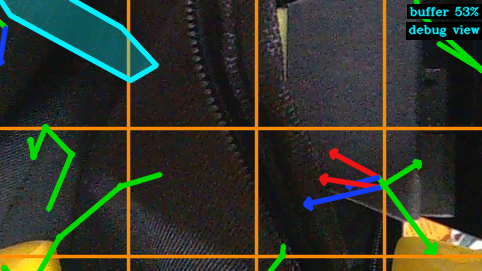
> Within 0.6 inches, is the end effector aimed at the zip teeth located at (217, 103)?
nope
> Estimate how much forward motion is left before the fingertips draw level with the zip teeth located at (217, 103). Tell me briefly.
0.5 inches along the approach axis.
